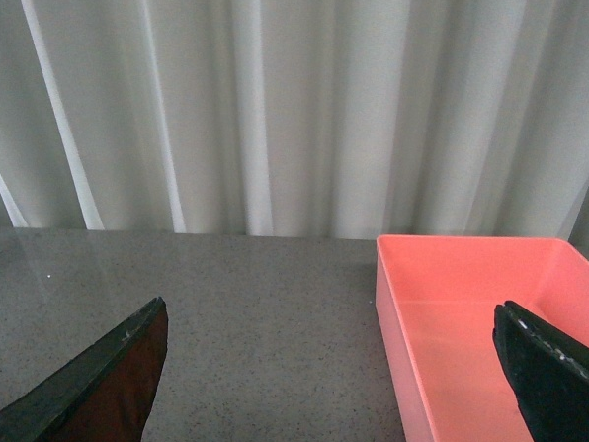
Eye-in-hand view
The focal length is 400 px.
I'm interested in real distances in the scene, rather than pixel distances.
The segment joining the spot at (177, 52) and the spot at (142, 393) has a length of 0.568 metres.
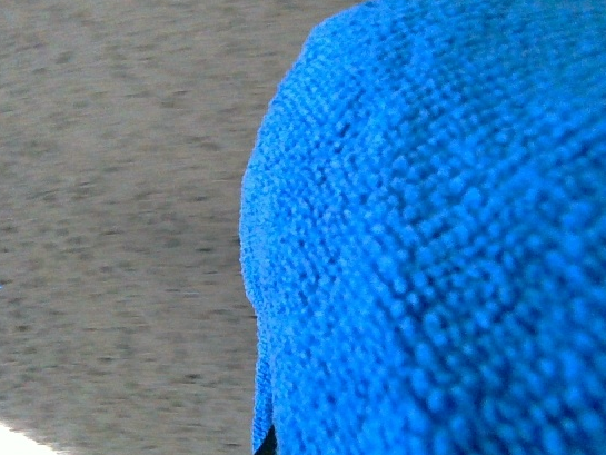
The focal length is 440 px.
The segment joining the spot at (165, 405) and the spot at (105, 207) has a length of 0.068 metres.
